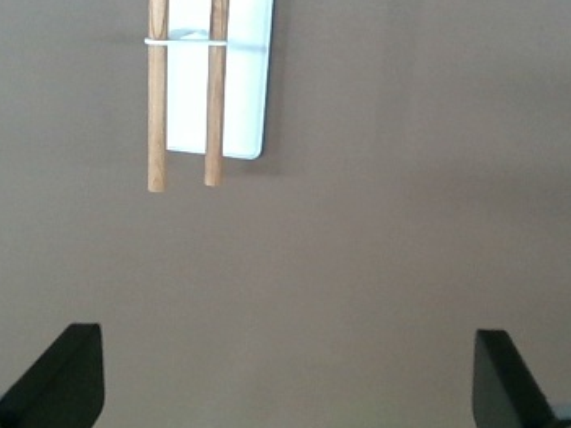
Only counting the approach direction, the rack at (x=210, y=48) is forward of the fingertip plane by 0.350 metres.
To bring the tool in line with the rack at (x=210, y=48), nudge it left.
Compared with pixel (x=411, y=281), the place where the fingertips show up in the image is lower.
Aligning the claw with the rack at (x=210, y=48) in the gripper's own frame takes 0.085 metres to the left and 0.095 metres up.
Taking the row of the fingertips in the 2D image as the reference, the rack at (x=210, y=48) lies above it.
